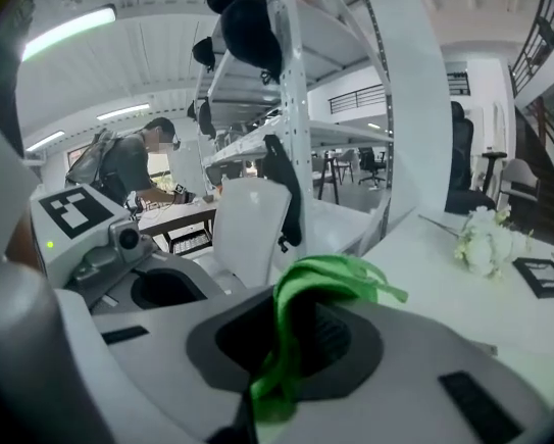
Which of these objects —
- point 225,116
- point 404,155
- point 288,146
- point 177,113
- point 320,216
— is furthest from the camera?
point 177,113

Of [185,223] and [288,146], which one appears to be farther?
[185,223]

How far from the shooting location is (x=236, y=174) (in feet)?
6.788

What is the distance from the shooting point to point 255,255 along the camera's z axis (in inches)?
14.40

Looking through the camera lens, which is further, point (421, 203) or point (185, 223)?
point (185, 223)

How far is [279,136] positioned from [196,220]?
1.036m

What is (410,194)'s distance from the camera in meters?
0.441

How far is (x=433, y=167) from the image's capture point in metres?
0.343

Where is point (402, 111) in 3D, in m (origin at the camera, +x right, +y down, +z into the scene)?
(0.433, -0.383, 0.355)

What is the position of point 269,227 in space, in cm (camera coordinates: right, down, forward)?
(-1.5, 1.1, 33.2)

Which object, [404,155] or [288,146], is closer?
[288,146]

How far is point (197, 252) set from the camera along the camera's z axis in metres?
0.749

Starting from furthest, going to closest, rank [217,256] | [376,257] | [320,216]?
[320,216], [217,256], [376,257]

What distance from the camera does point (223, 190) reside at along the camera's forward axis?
62.3 cm

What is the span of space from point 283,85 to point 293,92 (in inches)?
1.43

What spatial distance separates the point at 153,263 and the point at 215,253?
1.877 feet

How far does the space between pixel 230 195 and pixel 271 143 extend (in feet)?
1.021

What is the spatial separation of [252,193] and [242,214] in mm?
74

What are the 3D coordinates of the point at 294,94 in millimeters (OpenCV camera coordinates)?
(27, -234, 228)

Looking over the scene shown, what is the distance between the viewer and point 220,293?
0.403 feet

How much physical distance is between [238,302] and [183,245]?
60.32 inches

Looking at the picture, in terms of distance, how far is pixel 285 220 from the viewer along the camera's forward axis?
1.091 ft

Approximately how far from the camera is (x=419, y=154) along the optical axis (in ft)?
1.199
